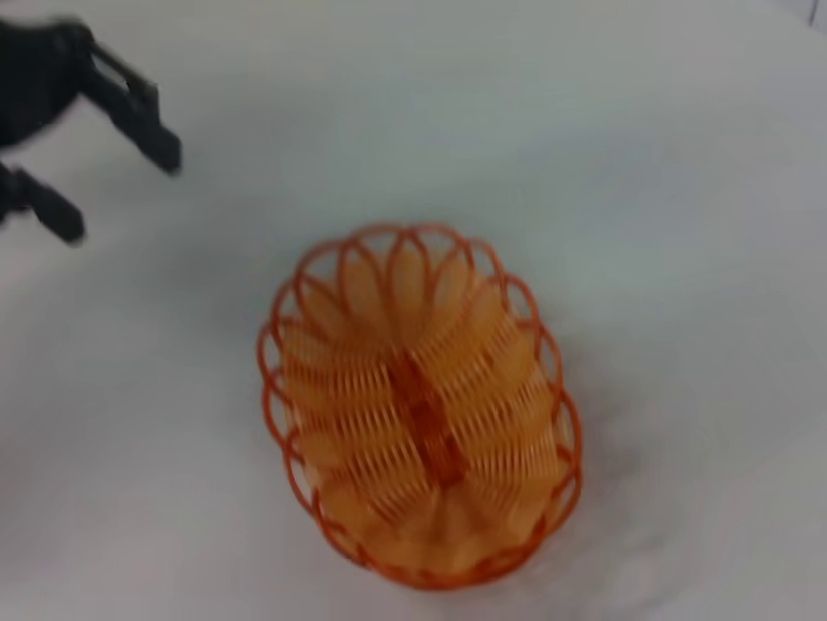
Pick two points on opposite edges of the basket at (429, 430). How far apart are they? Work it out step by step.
Actual size ≈ 13.3 cm
Opposite edges: (284, 457), (558, 356)
Size in pixels = √((558 − 284)² + (457 − 356)²) = 292 px
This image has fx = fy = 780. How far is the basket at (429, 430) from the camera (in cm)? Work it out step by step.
Depth = focal length × actual size / size in pixels = 780 × 13.3 / 292 = 35.5 cm
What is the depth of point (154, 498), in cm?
35.8
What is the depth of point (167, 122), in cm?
52.4
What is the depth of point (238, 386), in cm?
38.7
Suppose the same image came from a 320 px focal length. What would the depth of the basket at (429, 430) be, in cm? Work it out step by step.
Depth = focal length × actual size / size in pixels = 320 × 13.3 / 292 = 14.6 cm
